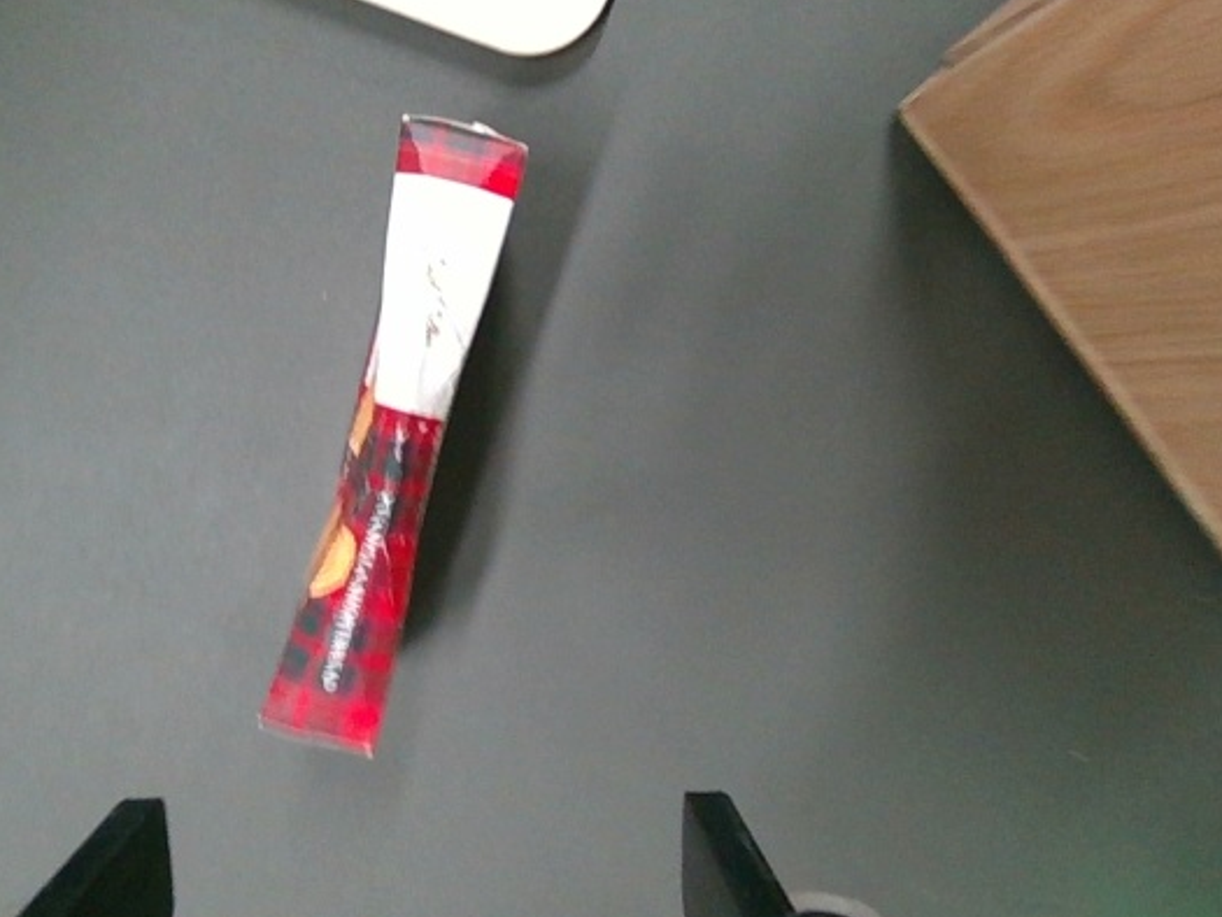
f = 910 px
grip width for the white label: 32mm.
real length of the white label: 71mm.
